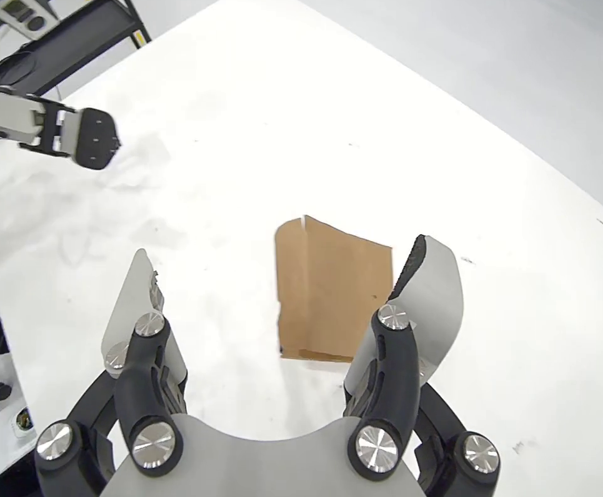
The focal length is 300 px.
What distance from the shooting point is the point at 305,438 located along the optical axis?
62mm

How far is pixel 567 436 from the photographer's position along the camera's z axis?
0.24 meters

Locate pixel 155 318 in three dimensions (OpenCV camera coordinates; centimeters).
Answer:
(-4.6, 2.2, 8.8)

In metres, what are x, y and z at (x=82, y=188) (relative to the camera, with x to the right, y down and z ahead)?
(-0.296, -0.079, 0.372)

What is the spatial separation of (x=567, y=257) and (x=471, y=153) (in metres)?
0.14

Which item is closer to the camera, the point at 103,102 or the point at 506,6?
the point at 103,102

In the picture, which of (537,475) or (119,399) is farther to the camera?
(537,475)

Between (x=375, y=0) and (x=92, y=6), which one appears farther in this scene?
(x=375, y=0)

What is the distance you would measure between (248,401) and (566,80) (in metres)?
1.62

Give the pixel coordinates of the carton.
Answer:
[327, 301]

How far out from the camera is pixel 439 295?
3.46 inches

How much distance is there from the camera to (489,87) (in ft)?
3.88

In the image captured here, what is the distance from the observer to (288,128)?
374mm

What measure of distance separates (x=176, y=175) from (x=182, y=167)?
0.01 meters

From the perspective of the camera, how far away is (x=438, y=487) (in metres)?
0.07

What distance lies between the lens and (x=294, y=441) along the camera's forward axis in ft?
0.20

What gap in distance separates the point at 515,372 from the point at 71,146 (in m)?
0.46

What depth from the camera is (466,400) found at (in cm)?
25.9
